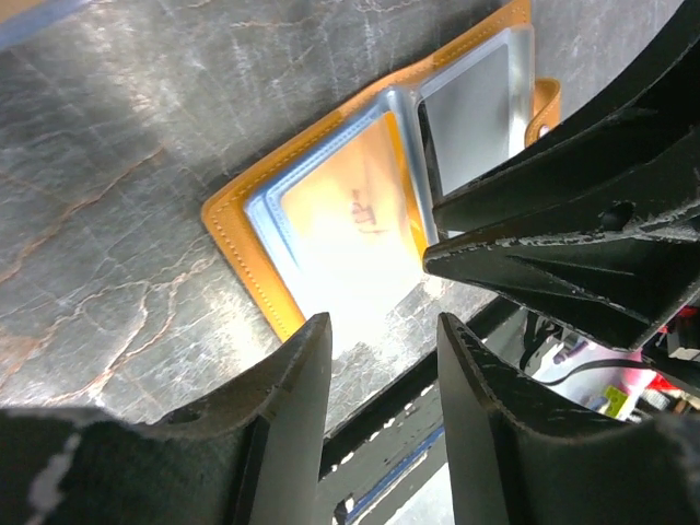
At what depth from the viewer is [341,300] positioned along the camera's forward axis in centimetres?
20.3

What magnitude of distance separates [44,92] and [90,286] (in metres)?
0.053

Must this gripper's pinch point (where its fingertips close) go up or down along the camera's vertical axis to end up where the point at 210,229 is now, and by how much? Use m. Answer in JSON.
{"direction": "up", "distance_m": 0.029}

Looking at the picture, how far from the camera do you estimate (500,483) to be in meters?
0.063

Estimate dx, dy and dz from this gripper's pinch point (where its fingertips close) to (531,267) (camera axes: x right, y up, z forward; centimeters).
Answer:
(5.0, 1.7, 0.7)

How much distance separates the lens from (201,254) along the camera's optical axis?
0.158m

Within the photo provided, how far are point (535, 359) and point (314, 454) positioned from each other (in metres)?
0.338

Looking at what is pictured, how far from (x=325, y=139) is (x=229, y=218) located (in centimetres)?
4.1

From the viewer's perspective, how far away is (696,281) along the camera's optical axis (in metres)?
0.117

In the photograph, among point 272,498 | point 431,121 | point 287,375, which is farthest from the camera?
point 431,121

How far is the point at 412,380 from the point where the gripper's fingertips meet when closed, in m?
0.159

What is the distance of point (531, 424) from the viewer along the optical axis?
0.211 ft

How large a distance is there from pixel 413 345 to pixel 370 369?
34 millimetres

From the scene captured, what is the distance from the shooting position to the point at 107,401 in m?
0.160

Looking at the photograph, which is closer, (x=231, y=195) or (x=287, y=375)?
(x=287, y=375)

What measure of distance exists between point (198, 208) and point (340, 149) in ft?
0.164

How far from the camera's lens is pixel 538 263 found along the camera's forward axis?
0.506ft

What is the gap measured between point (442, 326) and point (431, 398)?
202 mm

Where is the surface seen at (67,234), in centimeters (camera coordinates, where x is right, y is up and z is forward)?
(-7.4, 0.7, 13.0)

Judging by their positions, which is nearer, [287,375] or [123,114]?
[287,375]

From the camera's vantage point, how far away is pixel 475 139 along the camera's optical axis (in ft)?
0.668

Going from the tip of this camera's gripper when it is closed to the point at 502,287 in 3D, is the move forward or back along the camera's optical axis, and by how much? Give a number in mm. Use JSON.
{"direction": "forward", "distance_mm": 23}

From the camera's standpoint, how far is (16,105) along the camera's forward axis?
11.2 centimetres

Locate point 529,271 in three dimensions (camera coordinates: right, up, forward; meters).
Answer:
(0.063, -0.003, 0.160)

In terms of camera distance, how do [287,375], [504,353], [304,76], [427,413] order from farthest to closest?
[504,353], [427,413], [304,76], [287,375]

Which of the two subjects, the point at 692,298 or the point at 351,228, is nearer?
the point at 692,298

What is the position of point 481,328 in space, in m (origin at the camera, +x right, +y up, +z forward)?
(0.092, -0.046, 0.324)
